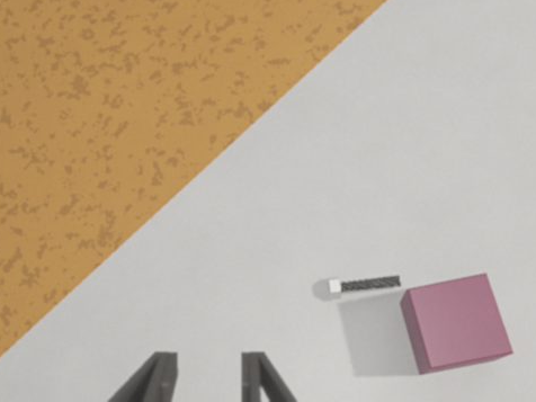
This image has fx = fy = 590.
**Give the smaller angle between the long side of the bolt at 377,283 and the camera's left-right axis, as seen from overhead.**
Around 6°.

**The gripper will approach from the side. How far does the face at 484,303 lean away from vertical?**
Around 90°.

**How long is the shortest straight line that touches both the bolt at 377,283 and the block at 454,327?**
Around 1 centimeter.

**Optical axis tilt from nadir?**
Around 21°.

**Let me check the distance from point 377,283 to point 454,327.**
Around 7 centimeters.

